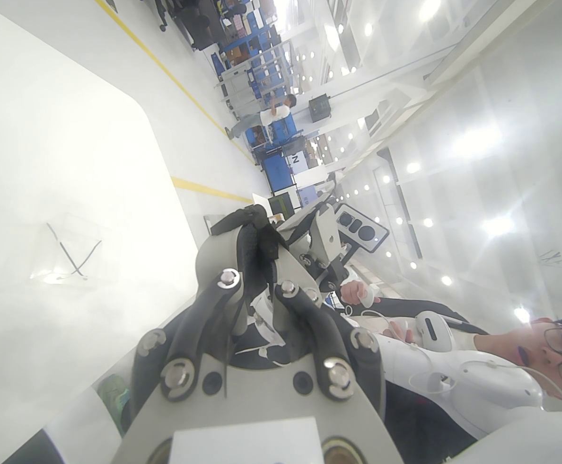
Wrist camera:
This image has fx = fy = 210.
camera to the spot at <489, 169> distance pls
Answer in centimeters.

408.2 centimeters

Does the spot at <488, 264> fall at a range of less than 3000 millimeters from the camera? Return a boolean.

False

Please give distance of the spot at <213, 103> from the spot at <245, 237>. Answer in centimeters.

447.7 centimeters

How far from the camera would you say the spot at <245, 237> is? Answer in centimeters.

11.9 centimeters

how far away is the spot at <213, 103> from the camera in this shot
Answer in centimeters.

373.7 centimeters

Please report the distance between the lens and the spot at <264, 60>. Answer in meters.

4.589 meters

